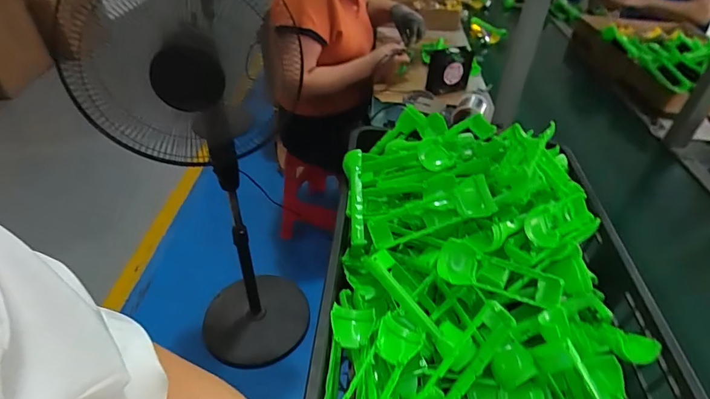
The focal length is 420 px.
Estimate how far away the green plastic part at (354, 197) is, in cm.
62.4
